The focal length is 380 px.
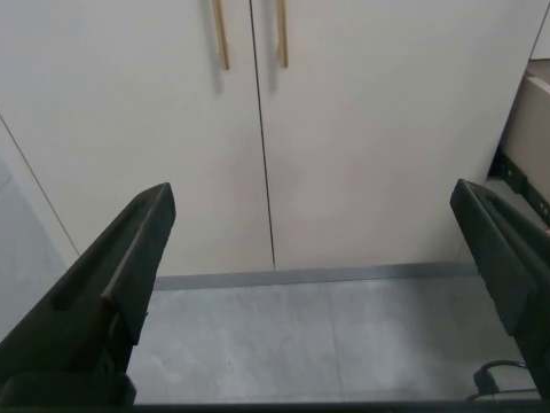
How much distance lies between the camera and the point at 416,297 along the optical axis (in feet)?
2.892

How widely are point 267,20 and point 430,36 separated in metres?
0.236

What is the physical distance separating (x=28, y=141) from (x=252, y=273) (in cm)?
52.0

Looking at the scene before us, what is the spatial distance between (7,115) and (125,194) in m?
0.212

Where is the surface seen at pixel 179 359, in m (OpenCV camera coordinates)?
(-0.208, 0.336, 0.812)

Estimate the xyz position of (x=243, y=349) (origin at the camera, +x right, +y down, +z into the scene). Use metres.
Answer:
(-0.068, 0.317, 0.819)

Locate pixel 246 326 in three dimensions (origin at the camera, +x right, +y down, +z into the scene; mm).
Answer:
(-63, 278, 857)

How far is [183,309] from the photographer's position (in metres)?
0.897

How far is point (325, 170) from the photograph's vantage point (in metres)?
0.670

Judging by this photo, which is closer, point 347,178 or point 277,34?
point 277,34

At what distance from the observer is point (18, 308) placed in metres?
0.643

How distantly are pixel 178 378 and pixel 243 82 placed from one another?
0.615m

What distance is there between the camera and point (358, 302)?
0.885 metres

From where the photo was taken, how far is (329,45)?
20.87 inches

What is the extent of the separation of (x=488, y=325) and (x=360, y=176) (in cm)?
48.7

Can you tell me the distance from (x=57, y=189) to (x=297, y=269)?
50.5 cm

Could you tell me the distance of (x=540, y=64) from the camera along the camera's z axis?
0.561 meters

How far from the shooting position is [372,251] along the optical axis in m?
0.819

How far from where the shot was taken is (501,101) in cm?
59.2

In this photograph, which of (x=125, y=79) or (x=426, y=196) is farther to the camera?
(x=426, y=196)
